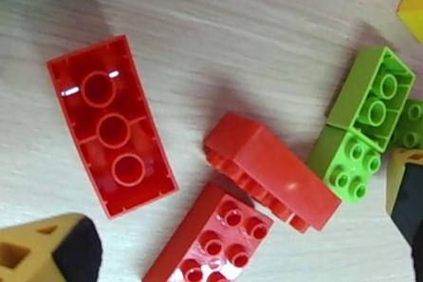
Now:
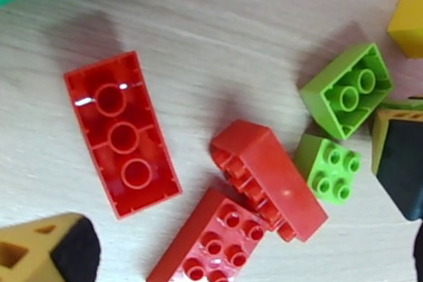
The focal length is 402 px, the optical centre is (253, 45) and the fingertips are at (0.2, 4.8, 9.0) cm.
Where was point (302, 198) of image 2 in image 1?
[311, 189]
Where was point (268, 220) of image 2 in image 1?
[276, 214]
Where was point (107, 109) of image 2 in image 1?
[95, 100]
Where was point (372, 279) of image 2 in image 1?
[379, 274]
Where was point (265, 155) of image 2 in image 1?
[261, 153]
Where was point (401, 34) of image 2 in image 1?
[413, 17]
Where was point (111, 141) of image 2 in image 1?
[100, 135]
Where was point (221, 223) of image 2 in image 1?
[221, 221]
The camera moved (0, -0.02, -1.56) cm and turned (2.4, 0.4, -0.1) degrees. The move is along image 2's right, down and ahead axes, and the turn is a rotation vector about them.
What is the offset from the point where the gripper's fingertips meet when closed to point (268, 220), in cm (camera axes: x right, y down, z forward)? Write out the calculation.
In image 1: (276, 214)
Lens distortion: too large to triangulate
Depth by eye ≈ 18.0 cm
Right of the camera ≈ 0.7 cm
Down from the camera ≈ 8.5 cm
Offset = (right, down, depth) − fingertips = (0.7, 8.5, 18.0) − (0.2, 4.8, 9.0) = (0.5, 3.7, 9.0) cm
Between the fingers? no
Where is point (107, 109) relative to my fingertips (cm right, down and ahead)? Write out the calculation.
In image 1: (95, 100)
Lens distortion: small
Without the rotation = (95, 100) rotated by (-2.4, -0.4, 0.1) degrees = (91, 117)
Parallax in x = 91 − 107 = -16 px
Pixels from centre = 91 − 253 = -162 px
Depth = (focal length × move right − pixels from centre × move ahead) ÷ parallax = (402 × 0 − (-162) × (-1.56)) ÷ (-16) = (0 − 252.72) ÷ (-16) = -252.72 ÷ (-16) = 15.8 cm
Right of the camera ≈ -6.1 cm
Down from the camera ≈ 2.7 cm
Offset = (right, down, depth) − fingertips = (-6.1, 2.7, 15.8) − (0.2, 4.8, 9.0) = (-6.3, -2.1, 6.8) cm
Between the fingers? no
